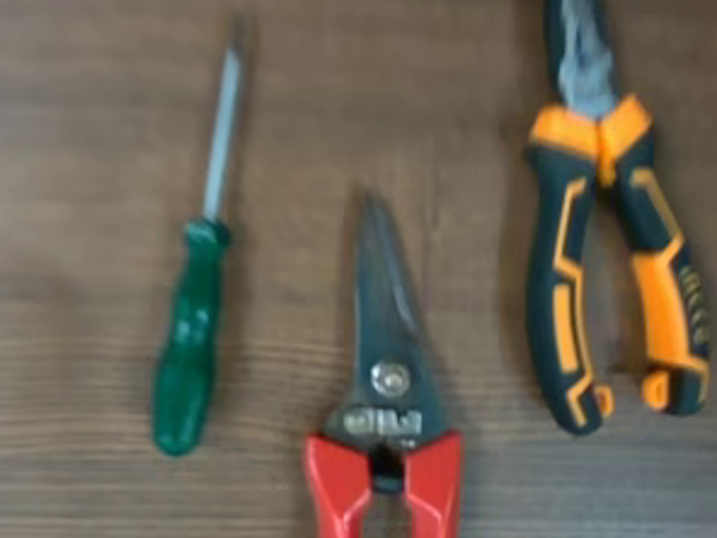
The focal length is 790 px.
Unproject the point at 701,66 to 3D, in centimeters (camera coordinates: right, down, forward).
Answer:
(11.5, -6.8, 26.8)

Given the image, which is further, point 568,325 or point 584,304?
point 584,304

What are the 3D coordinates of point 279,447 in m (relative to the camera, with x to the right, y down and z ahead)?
(-0.026, 0.060, 0.260)

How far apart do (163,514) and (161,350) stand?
0.182ft

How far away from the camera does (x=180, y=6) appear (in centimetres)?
24.8

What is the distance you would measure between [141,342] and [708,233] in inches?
7.66

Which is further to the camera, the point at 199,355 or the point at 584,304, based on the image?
the point at 584,304

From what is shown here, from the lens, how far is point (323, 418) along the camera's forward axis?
261mm

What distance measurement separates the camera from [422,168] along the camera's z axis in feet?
0.852

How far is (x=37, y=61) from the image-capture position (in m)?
0.244

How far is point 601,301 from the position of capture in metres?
0.269

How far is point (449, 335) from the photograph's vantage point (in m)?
0.264

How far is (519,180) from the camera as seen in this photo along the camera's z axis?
0.263 meters

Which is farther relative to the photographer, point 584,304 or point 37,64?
point 584,304

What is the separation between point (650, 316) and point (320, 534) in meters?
0.129

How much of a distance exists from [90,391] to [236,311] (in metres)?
0.054

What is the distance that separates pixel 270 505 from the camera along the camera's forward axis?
0.856ft

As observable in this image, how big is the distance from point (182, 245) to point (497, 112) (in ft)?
0.366

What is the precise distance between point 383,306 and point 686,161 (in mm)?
115

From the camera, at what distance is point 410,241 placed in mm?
261

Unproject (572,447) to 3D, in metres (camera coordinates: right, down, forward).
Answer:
(0.074, 0.062, 0.271)
